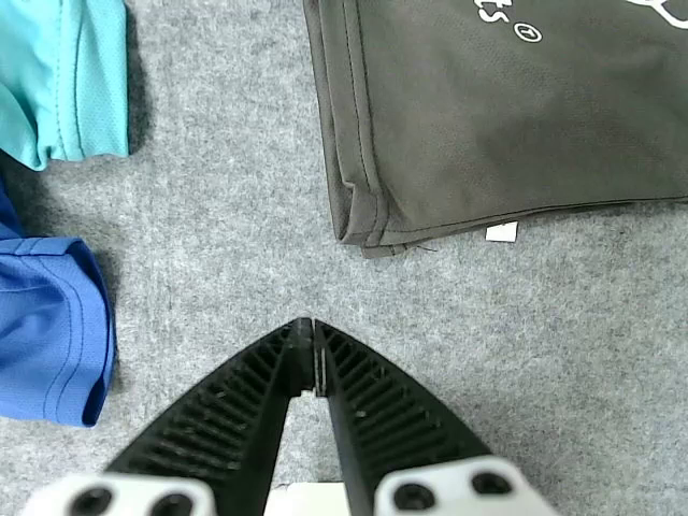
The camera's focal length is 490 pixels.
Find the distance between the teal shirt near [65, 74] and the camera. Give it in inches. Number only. 8
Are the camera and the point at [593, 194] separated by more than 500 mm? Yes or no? No
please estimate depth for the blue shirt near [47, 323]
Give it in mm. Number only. 233
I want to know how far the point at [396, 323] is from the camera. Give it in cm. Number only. 24
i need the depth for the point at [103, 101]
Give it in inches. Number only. 8
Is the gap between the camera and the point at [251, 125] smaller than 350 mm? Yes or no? Yes
